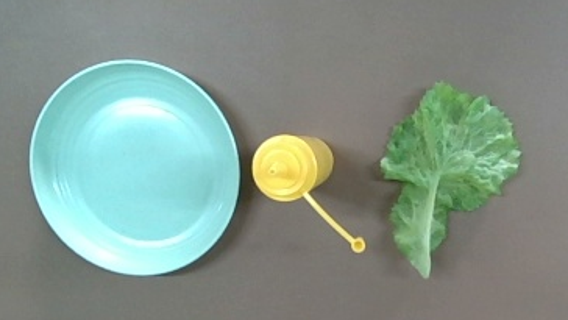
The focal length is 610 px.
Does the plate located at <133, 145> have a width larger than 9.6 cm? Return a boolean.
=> True
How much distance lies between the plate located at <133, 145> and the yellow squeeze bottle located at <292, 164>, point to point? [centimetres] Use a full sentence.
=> The 3D distance between the plate located at <133, 145> and the yellow squeeze bottle located at <292, 164> comes to 22.9 cm.
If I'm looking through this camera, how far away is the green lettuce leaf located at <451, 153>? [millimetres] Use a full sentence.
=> The distance from the camera to the green lettuce leaf located at <451, 153> is 547 mm.
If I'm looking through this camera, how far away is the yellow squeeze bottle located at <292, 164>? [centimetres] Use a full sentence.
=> The distance between the lens and the yellow squeeze bottle located at <292, 164> is 42.5 cm.
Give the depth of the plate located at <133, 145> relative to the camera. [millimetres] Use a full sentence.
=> The camera sees the plate located at <133, 145> at a depth of 574 mm.
